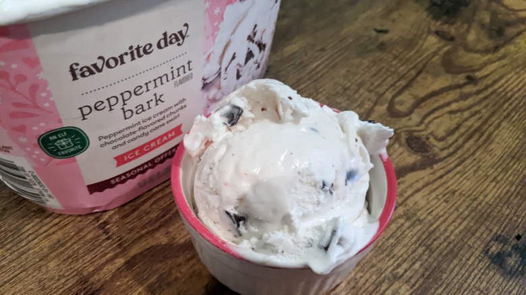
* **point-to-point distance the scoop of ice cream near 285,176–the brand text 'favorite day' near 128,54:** 8.5 centimeters
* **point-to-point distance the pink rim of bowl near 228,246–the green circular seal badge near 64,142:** 9.0 centimeters
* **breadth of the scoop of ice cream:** 7.1 centimeters
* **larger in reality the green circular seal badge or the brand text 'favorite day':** The brand text 'favorite day'
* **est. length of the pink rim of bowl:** 9.5 centimeters
